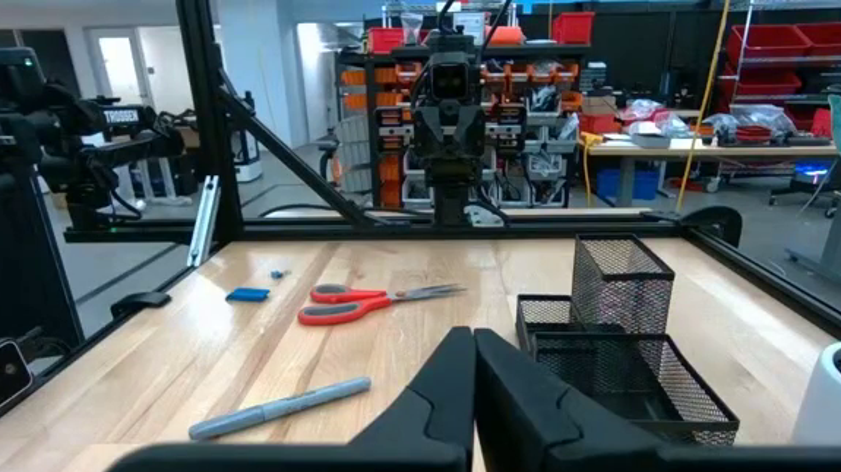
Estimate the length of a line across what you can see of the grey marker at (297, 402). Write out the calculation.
Actual size ≈ 13.4 cm
Edge pixels: (191, 435), (368, 381)
Size in pixels = √((368 - 191)² + (435 - 381)²) = 185 px
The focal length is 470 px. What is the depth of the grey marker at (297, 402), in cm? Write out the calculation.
Depth = focal length × actual size / size in pixels = 470 × 13.4 / 185 = 34.0 cm
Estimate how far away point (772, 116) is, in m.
2.325
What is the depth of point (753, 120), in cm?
232.3
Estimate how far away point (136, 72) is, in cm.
475.2
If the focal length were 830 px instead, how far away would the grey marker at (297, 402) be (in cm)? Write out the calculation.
Depth = focal length × actual size / size in pixels = 830 × 13.4 / 185 = 60.1 cm
